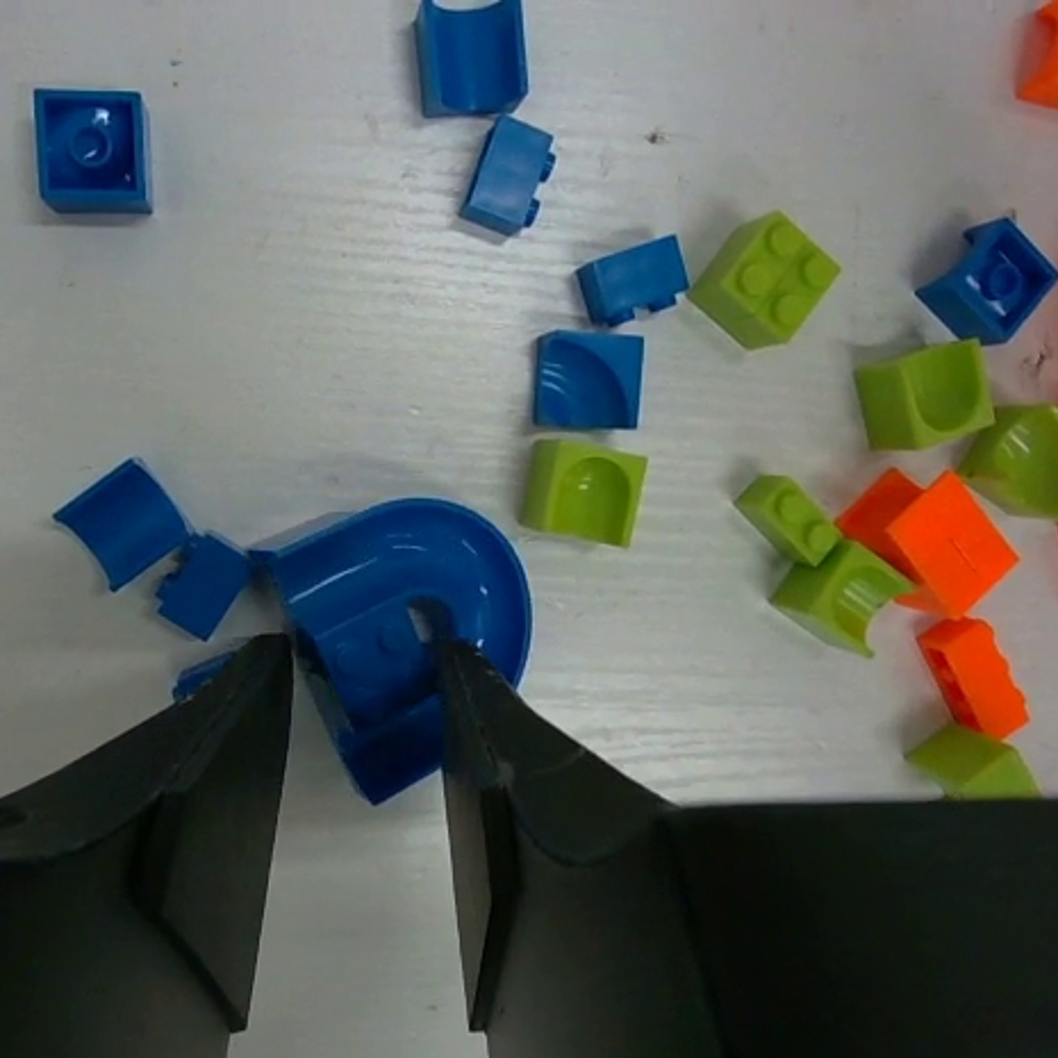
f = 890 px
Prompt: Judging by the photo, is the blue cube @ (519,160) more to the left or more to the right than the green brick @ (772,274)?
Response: left

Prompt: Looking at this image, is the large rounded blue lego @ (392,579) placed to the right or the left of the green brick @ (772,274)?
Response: left

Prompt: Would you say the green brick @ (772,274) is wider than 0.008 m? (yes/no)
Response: yes

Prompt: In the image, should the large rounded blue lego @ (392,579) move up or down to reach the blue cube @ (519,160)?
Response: up

